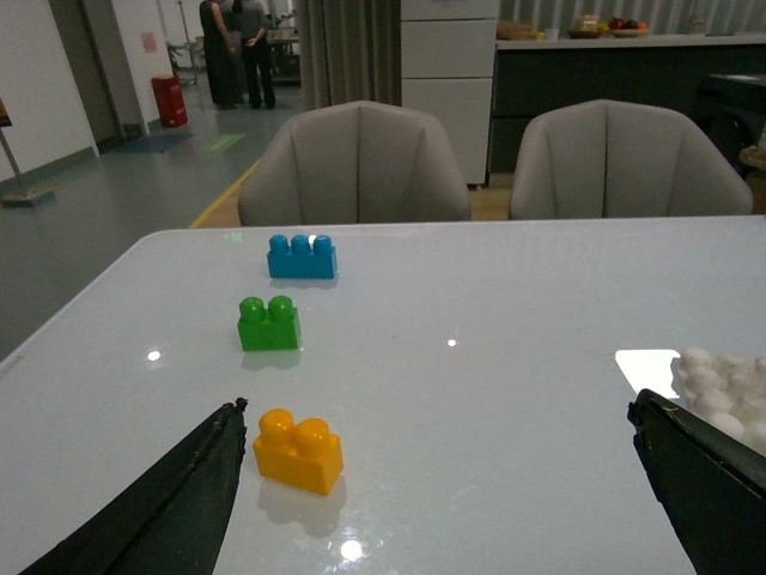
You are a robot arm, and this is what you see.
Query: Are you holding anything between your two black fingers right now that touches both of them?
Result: No, nothing is gripped between the two black fingers.
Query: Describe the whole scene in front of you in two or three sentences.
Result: A glossy white table holds a few toy building blocks on its left side and a white bumpy object at the right edge, with two black gripper fingers reaching in from the bottom corners. Two grey upholstered chairs stand at the far side of the table. Behind them are a curtain, white drawers, a dark counter with items on top, and people standing in a grey-floored area.
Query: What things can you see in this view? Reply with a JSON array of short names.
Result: ["blue toy block", "green toy block", "yellow-orange toy block", "white bumpy object", "white table", "two grey chairs", "black gripper fingers", "curtain", "white drawers", "counter", "red container on the floor", "people standing in the background"]
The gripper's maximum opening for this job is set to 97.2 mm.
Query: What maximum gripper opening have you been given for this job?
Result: The maximum gripper opening is 97.2 mm.
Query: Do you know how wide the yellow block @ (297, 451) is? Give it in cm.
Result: 7.2 cm
